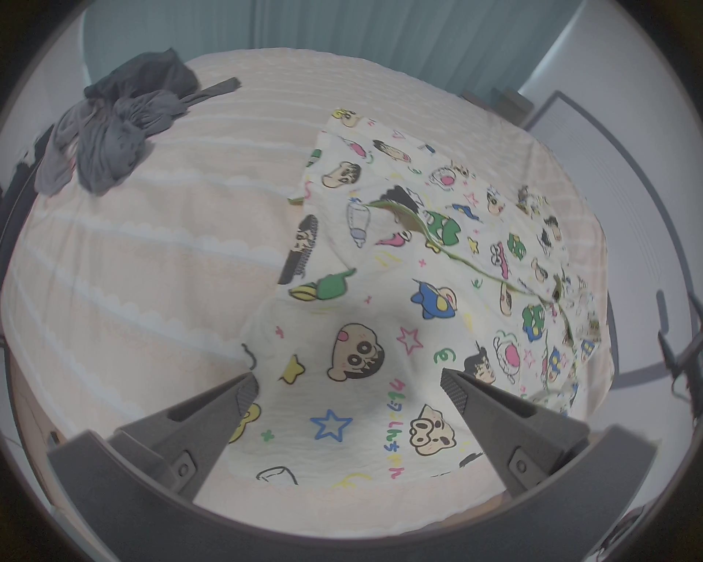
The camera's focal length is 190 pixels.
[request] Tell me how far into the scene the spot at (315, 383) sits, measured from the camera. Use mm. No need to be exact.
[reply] about 115 mm
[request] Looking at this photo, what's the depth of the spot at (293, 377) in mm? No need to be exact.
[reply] about 114 mm
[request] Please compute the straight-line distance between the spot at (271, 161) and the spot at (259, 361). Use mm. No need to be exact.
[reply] about 193 mm
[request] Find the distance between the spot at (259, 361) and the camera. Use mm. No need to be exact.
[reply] about 112 mm
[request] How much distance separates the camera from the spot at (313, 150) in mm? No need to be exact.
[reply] about 194 mm
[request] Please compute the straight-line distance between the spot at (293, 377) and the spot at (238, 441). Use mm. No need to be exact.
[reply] about 61 mm
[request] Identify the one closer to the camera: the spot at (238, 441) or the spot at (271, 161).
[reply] the spot at (238, 441)
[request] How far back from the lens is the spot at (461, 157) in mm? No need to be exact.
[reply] about 293 mm
